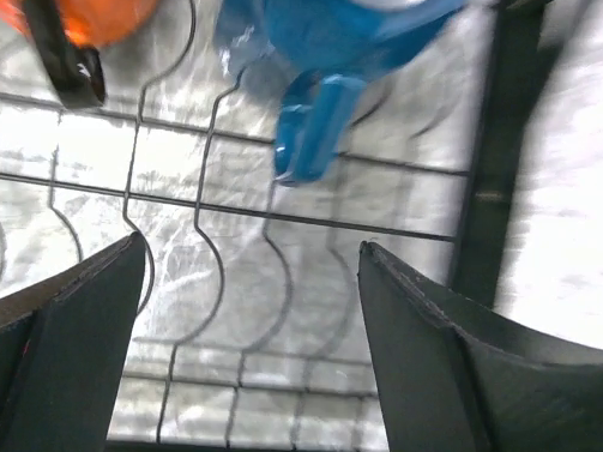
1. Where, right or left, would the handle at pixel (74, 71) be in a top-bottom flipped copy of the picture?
Left.
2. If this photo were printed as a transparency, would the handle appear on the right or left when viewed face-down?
Right.
